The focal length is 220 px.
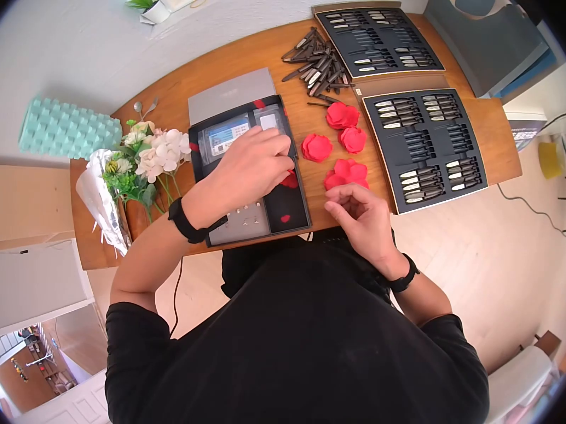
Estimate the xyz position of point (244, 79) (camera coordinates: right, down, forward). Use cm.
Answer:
(-7.4, -26.7, 37.4)

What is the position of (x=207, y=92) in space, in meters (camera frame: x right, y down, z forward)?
(-0.156, -0.254, 0.391)

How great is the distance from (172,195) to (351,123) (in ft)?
1.318

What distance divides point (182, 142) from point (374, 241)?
0.390m

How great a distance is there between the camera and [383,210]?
0.290 meters

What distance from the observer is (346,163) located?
37.3 cm

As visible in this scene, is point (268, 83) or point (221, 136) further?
point (221, 136)

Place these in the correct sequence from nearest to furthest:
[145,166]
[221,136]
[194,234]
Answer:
1. [194,234]
2. [145,166]
3. [221,136]

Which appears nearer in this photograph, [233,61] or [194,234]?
[194,234]

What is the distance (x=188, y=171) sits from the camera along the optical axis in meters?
0.422

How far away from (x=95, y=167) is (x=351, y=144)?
582 millimetres

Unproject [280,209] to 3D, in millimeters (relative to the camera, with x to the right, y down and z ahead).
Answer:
(-4, -4, 407)

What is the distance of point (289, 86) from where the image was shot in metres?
0.390

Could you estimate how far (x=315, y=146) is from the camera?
0.376m

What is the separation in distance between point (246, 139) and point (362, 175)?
21.1 centimetres

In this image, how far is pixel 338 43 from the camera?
34.6cm

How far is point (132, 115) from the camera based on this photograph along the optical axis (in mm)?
461

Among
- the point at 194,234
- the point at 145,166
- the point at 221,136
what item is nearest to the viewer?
the point at 194,234

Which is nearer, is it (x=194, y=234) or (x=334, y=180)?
(x=194, y=234)

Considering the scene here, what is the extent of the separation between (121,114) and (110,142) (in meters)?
0.106

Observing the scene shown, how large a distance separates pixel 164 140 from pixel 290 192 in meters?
0.270

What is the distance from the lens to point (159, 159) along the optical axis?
35.1 centimetres

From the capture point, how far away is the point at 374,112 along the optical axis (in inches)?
13.64
